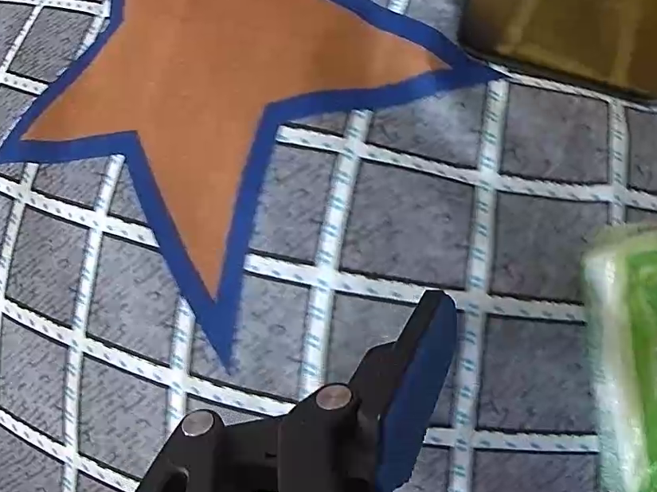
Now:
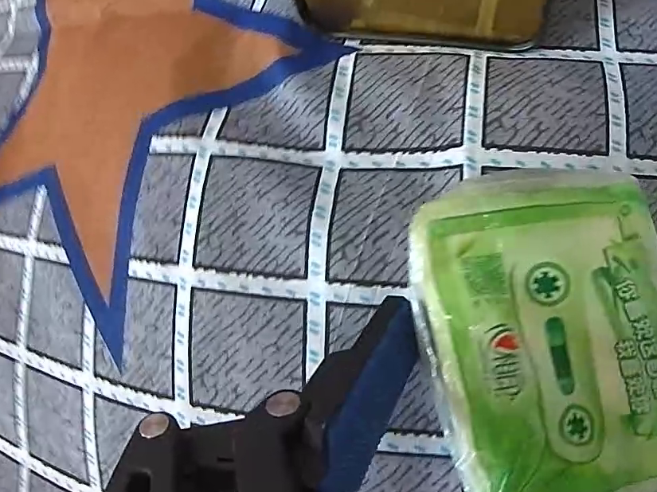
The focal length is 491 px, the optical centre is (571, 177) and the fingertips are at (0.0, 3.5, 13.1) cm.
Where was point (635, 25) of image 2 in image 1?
out of view
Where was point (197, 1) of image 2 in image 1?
out of view
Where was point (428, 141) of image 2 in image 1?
[576, 175]
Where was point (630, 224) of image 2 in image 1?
out of view
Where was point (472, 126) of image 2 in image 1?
[618, 169]
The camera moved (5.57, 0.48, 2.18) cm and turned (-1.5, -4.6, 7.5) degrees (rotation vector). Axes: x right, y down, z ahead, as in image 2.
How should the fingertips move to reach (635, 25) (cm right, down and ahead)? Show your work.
Same point in image 1: out of view, so can't triangulate
Depth by eye ≈ 16.6 cm
Right of the camera ≈ 2.2 cm
Down from the camera ≈ -5.4 cm
From the fingertips = (right, down, depth) - fingertips = (2.2, -5.4, 16.6) - (0.0, 3.5, 13.1) = (2.2, -8.9, 3.5) cm
Would closing now pinch that exact spot? no
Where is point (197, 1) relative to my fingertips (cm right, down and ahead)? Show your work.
Same point in image 1: out of view, so can't triangulate
Depth by eye ≈ 13.6 cm
Right of the camera ≈ -14.2 cm
Down from the camera ≈ -6.7 cm
From the fingertips = (right, down, depth) - fingertips = (-14.2, -6.7, 13.6) - (0.0, 3.5, 13.1) = (-14.2, -10.2, 0.5) cm
Would closing now pinch that exact spot? no
